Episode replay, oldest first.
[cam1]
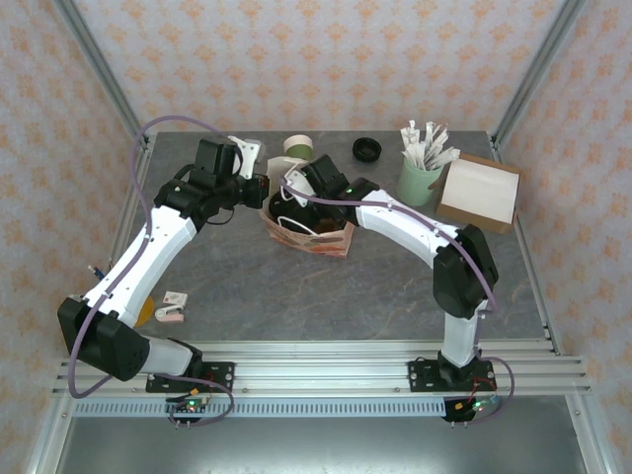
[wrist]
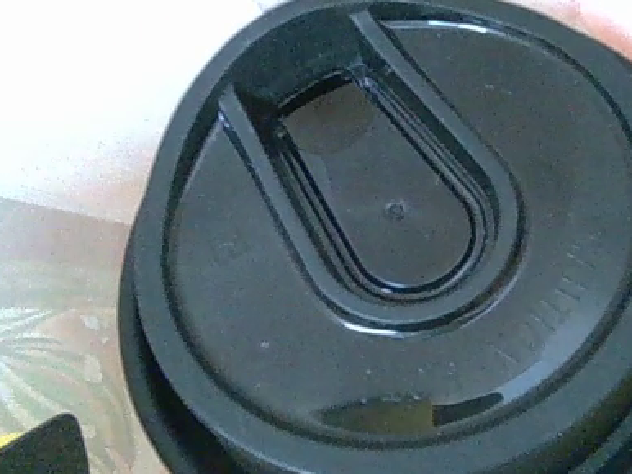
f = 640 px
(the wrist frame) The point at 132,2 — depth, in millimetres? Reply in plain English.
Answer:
Roughly 286mm from the viewpoint.
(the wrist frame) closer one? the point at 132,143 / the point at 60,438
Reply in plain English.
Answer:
It's the point at 60,438.
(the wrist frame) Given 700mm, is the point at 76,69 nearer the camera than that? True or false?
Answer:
true
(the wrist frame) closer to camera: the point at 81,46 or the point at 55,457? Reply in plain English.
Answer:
It's the point at 55,457.
